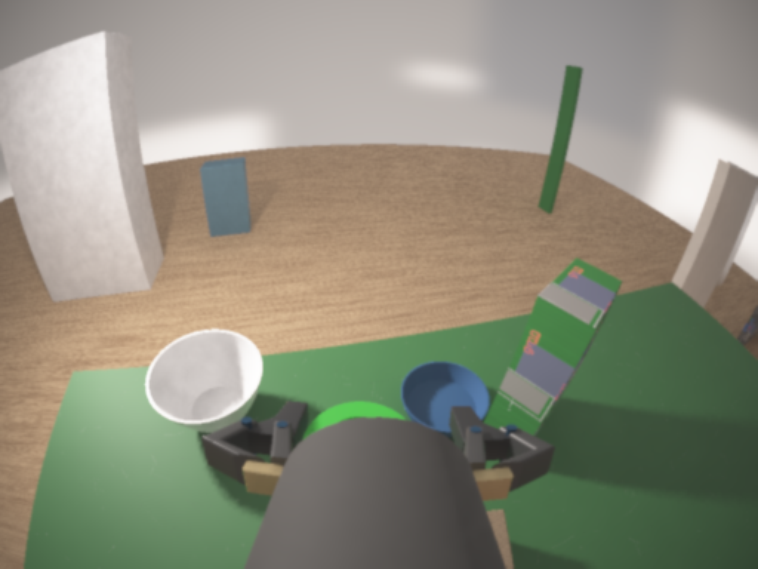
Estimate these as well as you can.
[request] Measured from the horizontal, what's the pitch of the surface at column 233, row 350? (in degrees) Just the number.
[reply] 67
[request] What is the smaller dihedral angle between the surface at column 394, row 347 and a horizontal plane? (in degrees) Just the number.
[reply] 0
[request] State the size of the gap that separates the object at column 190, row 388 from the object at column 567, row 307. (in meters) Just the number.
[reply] 0.226
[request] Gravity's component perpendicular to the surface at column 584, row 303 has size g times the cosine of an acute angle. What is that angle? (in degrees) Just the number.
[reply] 0
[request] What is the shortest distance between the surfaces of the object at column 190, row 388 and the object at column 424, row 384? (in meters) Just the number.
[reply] 0.147
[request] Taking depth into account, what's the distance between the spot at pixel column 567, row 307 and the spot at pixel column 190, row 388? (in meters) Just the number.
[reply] 0.389
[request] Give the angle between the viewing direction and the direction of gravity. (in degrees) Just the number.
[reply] 56
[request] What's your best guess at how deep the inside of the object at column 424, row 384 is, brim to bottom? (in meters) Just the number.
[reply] 0.023
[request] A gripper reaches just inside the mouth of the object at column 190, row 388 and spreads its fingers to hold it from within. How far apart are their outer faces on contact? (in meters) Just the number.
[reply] 0.122
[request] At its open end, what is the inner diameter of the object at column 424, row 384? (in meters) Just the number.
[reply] 0.096
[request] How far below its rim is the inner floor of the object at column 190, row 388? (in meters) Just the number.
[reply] 0.062
